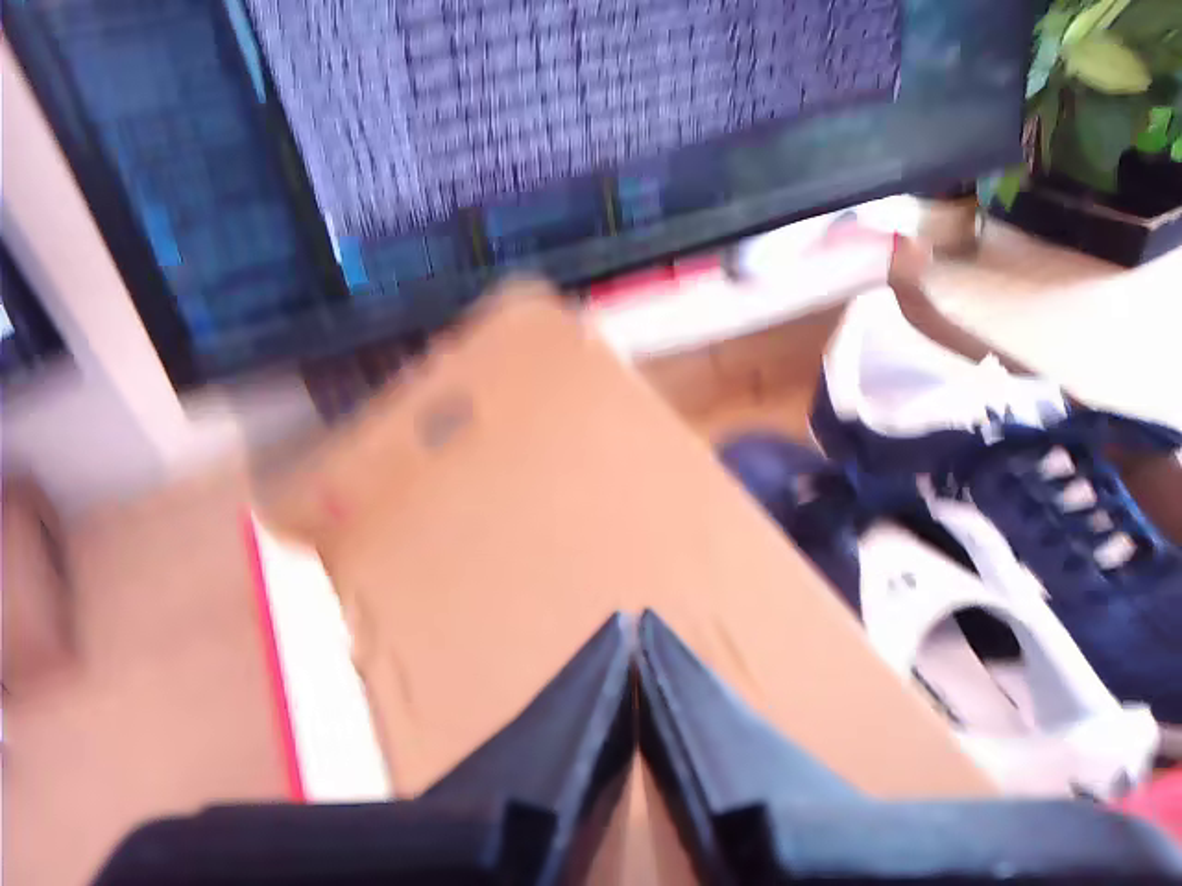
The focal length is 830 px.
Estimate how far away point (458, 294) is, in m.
0.47
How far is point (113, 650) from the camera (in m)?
0.49
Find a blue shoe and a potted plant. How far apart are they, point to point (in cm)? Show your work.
Blue shoe: at (957, 619), depth ≈ 37.3 cm
Potted plant: at (1097, 183), depth ≈ 67.6 cm
Gap in the image plane ≈ 37.8 cm
Depth gap = 67.6 − 37.3 = 30.3 cm
Straight-line distance = √(gap in the image plane² + depth gap²) = √(37.8² + 30.3²) = 48.4 cm
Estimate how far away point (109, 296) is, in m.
0.49
